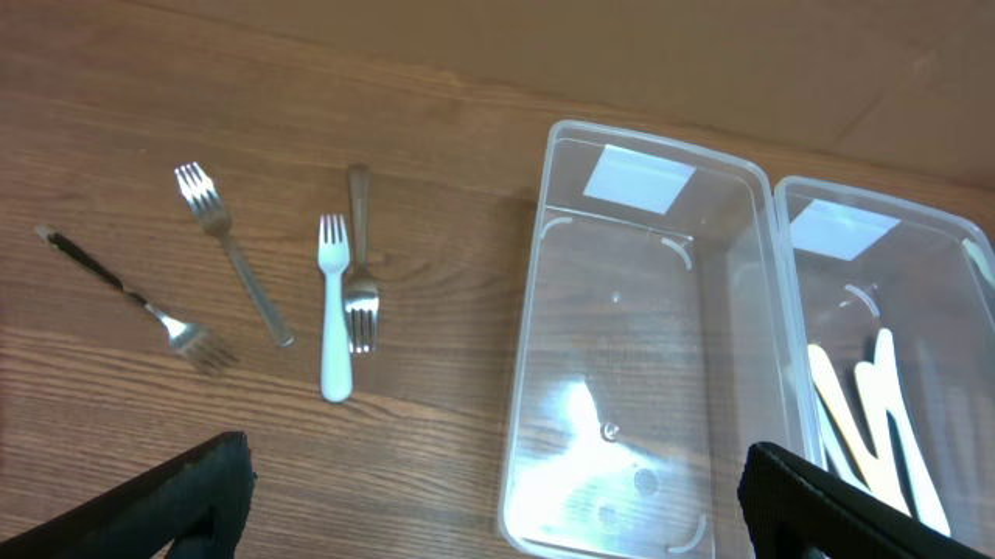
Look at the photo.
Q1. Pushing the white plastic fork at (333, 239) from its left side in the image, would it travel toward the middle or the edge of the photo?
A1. the middle

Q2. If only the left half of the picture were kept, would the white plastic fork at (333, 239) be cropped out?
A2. no

